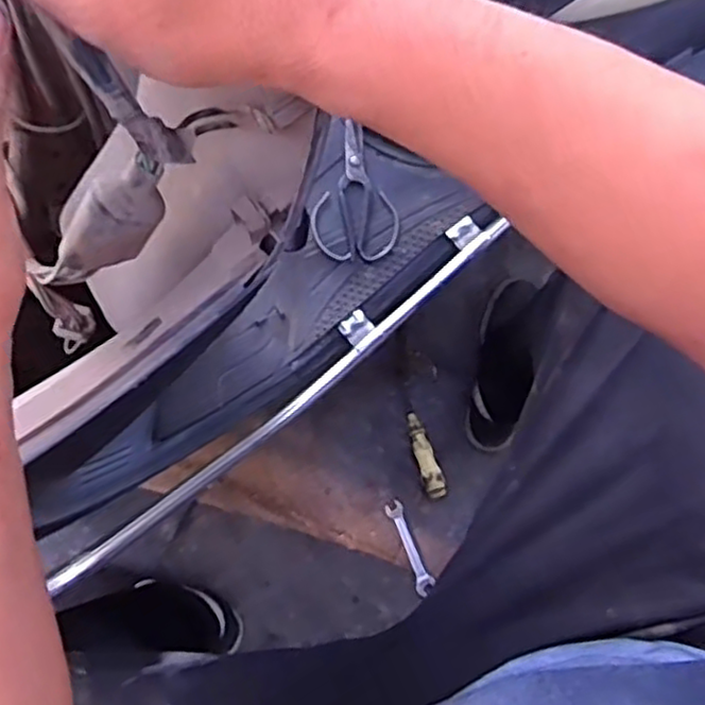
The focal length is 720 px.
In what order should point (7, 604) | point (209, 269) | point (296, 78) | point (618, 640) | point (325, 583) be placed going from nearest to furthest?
point (296, 78), point (7, 604), point (209, 269), point (618, 640), point (325, 583)

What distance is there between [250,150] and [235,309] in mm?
84

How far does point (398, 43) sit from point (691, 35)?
80.4 cm

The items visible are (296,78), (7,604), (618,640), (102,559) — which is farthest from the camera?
(102,559)

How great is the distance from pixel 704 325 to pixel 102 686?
47.6cm

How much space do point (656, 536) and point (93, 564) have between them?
44.8 cm

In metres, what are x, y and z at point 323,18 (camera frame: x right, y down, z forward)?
(-0.010, -0.112, 0.243)

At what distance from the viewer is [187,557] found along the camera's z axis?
1.047 meters

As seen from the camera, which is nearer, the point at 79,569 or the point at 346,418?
the point at 79,569

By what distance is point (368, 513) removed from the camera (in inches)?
42.12

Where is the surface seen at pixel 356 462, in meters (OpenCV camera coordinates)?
(0.006, 0.167, 1.099)

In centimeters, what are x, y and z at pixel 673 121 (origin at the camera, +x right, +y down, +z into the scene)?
(11.8, -8.5, 26.6)

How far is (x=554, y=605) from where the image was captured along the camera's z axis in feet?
1.791

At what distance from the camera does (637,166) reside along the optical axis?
0.263 metres

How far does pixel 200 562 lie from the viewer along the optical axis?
41.09 inches

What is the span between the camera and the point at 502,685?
1.466 ft

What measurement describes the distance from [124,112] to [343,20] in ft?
0.379

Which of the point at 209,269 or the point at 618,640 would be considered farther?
the point at 618,640

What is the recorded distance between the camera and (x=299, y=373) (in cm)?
88.6

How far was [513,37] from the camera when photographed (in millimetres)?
257

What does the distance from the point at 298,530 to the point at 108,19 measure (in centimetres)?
90.2

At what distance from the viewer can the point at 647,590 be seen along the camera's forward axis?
55.4 cm
